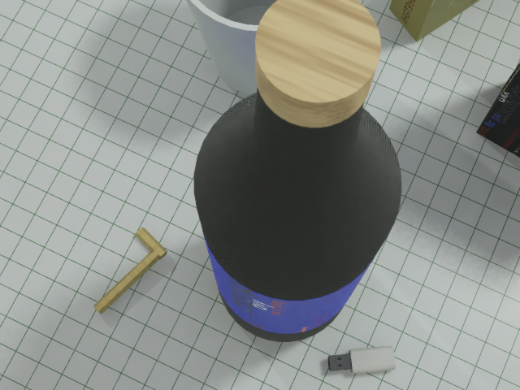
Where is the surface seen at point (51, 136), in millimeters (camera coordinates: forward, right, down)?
(521, -124, -35)

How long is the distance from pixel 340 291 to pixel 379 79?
0.702 feet

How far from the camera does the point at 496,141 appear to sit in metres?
0.516

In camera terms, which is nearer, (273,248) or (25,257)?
(273,248)

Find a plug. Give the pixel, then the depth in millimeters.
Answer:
[364,360], 476 millimeters

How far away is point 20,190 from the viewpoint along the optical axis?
512mm

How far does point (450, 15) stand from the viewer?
0.534m

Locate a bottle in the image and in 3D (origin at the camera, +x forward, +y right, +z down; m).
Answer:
(299, 173), at (0.258, 0.012, -0.006)

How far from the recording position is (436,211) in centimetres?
50.9

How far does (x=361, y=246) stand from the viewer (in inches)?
11.94

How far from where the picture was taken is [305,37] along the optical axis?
0.687ft

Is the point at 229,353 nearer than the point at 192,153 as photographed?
Yes

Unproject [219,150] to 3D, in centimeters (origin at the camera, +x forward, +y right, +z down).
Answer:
(29.8, -1.4, -1.5)

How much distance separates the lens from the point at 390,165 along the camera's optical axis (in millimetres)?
307

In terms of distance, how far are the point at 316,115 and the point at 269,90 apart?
1.3 cm

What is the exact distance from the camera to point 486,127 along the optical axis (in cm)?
50.7

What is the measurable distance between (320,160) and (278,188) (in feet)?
0.088

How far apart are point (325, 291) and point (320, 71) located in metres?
0.143

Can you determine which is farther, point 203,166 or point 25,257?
point 25,257
